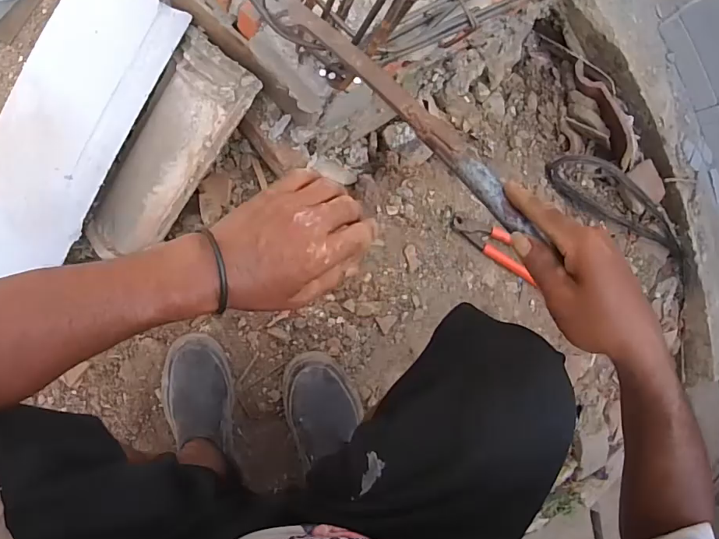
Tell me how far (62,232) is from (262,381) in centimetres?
38.6

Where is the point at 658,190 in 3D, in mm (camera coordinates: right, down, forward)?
(628, -132, 830)

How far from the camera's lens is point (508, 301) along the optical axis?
752mm

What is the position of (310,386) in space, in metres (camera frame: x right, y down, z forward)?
(-0.061, 0.161, 0.645)

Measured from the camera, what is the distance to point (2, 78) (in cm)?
57.5

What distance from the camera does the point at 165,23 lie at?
2.004 ft

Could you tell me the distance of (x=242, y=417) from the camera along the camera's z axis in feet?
2.219

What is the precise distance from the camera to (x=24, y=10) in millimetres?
571

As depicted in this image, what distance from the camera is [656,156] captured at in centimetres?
84.0

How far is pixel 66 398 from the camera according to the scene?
0.637 m

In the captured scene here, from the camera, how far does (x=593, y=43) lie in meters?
0.814

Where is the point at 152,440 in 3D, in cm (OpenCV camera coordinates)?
(-28.9, 26.1, 62.8)

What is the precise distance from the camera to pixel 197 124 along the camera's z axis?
66.3 centimetres
